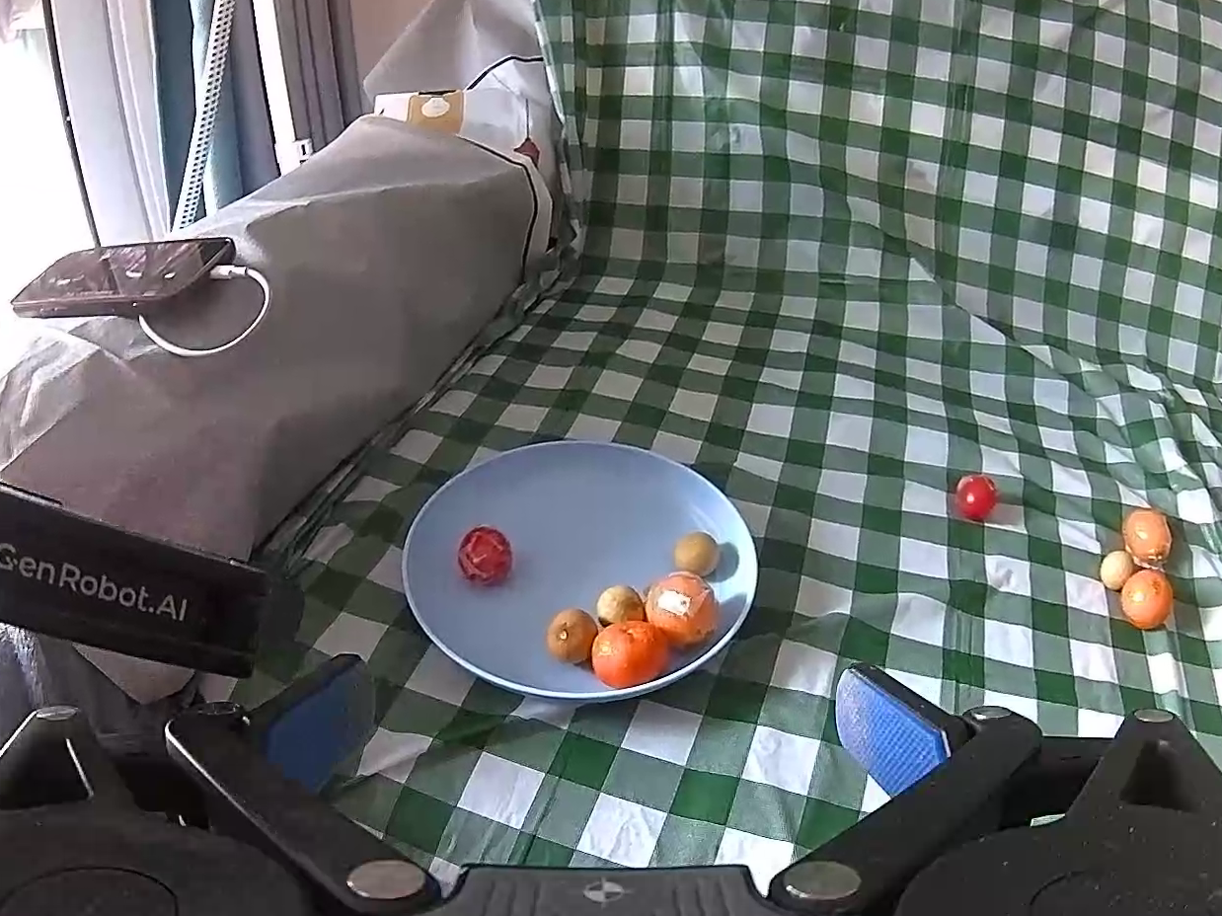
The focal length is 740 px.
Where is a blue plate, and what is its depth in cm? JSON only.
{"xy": [573, 494], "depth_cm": 47.0}
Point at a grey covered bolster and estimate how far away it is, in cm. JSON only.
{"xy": [270, 345], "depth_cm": 39.3}
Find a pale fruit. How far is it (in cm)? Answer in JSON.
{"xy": [1113, 571], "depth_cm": 40.7}
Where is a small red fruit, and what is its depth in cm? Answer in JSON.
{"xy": [977, 497], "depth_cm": 45.8}
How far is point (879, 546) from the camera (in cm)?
45.2
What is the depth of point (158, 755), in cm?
7.5
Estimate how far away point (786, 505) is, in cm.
48.2
